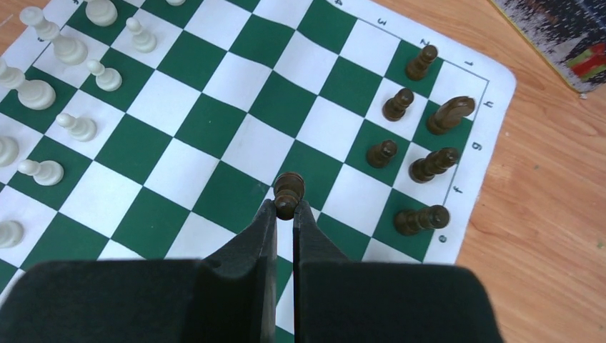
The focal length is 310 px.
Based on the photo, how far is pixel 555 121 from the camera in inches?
9.18

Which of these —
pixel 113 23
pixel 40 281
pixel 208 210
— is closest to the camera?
pixel 40 281

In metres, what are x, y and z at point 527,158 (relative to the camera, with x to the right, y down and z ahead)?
(0.168, -0.008, 0.224)

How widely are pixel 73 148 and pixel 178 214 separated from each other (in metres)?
0.082

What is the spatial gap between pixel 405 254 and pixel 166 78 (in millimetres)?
202

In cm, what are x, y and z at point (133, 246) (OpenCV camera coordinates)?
(-10.2, 4.7, 18.7)

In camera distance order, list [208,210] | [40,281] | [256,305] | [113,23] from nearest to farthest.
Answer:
[40,281] < [256,305] < [208,210] < [113,23]

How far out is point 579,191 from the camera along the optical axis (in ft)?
0.727

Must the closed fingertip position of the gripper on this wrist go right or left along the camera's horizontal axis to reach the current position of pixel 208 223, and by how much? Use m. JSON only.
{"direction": "left", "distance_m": 0.052}

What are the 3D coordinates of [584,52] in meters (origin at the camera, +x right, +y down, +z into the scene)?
(0.205, -0.084, 0.219)

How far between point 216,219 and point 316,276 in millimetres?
173

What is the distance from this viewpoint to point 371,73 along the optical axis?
8.95 inches

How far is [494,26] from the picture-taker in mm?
248

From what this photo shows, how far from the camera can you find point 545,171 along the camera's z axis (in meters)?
0.223

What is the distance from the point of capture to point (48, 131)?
19.9 centimetres

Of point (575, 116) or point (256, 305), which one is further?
point (575, 116)

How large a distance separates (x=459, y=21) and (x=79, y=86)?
28.9 cm

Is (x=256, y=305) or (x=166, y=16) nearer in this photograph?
(x=256, y=305)

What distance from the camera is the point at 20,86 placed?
0.615 ft

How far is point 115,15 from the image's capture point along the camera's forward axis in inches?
8.58

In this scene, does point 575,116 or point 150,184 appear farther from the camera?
point 575,116

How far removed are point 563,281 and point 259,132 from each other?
230mm

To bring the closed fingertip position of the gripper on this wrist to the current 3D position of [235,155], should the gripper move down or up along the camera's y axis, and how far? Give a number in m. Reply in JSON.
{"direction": "up", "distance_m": 0.029}

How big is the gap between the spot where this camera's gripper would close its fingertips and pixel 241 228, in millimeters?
59

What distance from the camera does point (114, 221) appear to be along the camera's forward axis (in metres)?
0.190

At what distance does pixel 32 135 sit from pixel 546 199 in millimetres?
354

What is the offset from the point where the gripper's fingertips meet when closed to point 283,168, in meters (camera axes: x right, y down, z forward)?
(-0.005, -0.020, 0.057)
